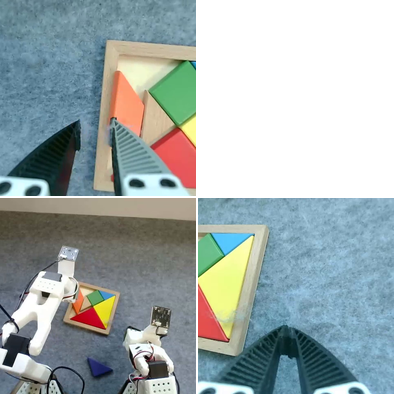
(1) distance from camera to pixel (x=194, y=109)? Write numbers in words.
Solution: One hundred forty-two millimetres
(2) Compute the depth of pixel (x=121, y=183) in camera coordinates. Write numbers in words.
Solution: Seventy-six millimetres
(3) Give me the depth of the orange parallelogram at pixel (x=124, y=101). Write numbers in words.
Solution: One hundred thirty-two millimetres
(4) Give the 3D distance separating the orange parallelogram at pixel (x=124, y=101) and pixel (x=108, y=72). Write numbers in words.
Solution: Twenty-five millimetres
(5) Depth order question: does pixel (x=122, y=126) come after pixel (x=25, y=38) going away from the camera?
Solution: No
